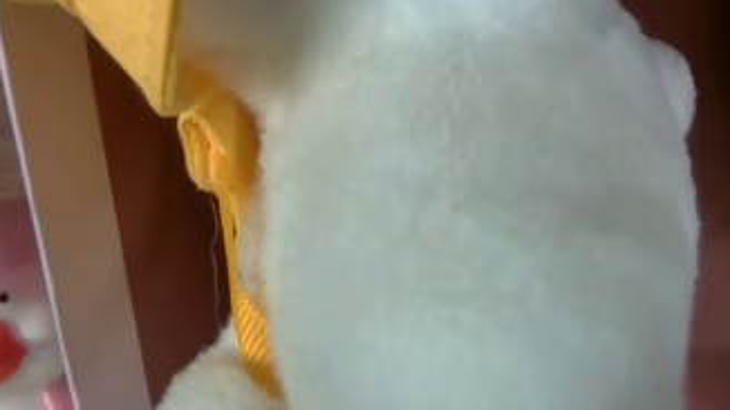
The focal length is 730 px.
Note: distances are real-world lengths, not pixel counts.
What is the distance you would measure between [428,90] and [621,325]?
28 mm

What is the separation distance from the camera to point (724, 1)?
0.140m

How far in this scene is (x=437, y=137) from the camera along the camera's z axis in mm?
66

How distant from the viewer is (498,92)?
0.066 meters

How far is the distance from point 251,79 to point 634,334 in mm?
46

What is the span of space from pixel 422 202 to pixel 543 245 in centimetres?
1.1

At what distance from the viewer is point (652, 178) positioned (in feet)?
0.225

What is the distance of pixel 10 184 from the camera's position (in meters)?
0.236

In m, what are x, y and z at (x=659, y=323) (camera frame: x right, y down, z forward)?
(0.027, 0.011, 0.065)

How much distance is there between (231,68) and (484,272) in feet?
0.113

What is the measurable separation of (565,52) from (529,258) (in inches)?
0.85

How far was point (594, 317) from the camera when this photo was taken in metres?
0.062

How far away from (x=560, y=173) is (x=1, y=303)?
16.9cm

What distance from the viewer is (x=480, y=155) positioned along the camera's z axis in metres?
0.064

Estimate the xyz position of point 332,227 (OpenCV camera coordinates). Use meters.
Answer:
(-0.003, 0.002, 0.068)

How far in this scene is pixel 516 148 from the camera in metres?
0.065

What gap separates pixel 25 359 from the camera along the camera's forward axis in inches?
7.79

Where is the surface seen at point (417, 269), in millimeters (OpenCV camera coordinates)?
(5, 5, 63)
